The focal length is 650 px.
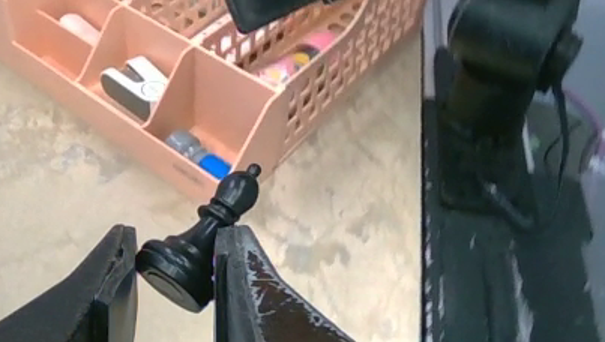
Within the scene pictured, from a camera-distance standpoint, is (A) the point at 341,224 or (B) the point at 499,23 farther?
(A) the point at 341,224

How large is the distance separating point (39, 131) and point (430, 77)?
36.3 centimetres

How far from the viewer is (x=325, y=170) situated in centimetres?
53.5

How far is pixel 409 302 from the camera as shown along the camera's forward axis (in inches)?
18.22

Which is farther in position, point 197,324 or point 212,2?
point 212,2

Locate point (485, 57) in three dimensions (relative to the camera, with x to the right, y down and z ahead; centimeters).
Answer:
(13.1, -8.3, 48.4)

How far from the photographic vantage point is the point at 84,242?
459 mm

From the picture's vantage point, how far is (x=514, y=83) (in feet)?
1.621

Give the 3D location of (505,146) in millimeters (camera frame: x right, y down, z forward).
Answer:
(165, -22, 559)

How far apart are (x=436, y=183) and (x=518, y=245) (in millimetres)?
76

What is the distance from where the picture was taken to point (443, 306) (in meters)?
0.459

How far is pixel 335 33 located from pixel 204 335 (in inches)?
21.25

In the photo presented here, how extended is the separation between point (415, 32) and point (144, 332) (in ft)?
2.060

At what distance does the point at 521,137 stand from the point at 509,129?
0.083 feet

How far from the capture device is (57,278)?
438mm

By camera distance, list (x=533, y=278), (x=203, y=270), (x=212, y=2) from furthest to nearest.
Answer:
(x=212, y=2)
(x=533, y=278)
(x=203, y=270)

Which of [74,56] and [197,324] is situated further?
[74,56]

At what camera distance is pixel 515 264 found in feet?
1.591

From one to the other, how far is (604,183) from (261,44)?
0.304 m

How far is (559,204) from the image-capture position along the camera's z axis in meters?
0.527

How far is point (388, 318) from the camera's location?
1.484 feet

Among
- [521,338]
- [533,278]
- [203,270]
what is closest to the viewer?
[203,270]

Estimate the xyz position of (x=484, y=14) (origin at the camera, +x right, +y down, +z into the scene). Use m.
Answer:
(0.128, -0.113, 0.474)
